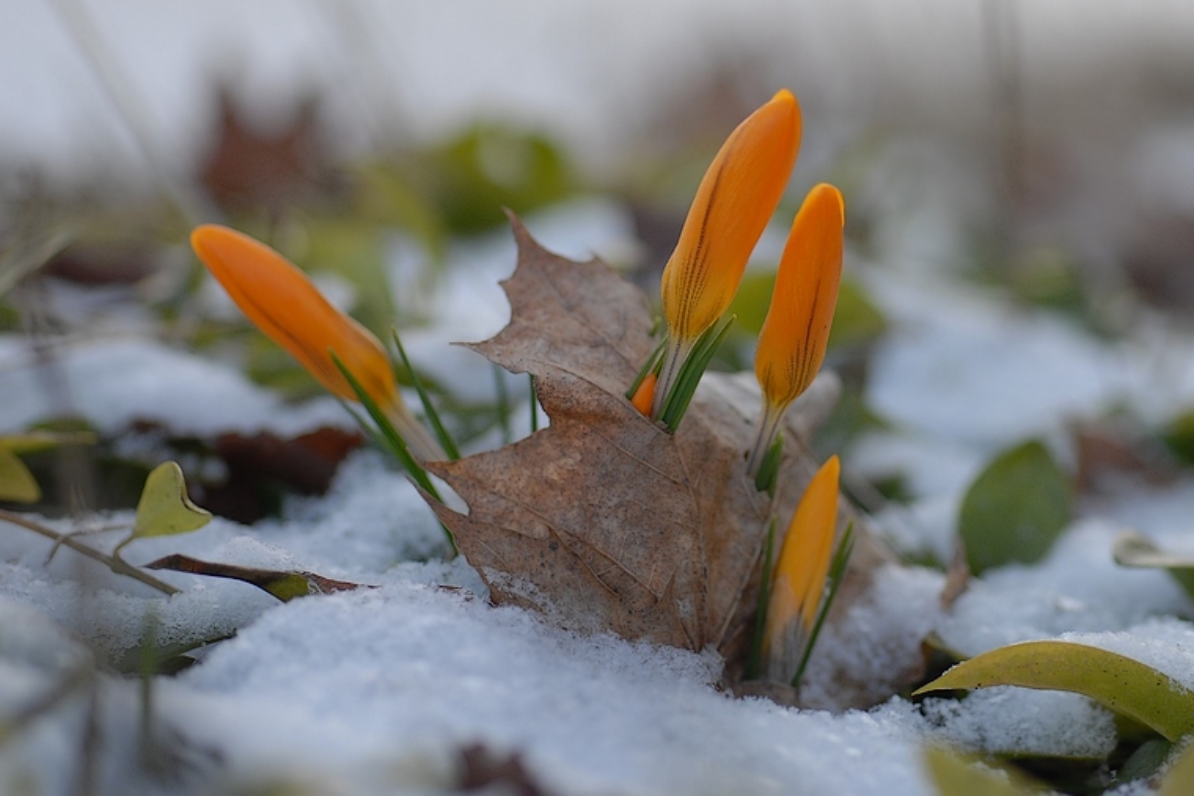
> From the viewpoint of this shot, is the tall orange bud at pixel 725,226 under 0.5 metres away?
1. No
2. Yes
2.
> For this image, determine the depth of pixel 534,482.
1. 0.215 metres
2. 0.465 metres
1.
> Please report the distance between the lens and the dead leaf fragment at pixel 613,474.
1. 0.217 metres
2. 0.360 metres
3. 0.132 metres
1.
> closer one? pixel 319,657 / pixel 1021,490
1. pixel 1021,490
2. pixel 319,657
2.
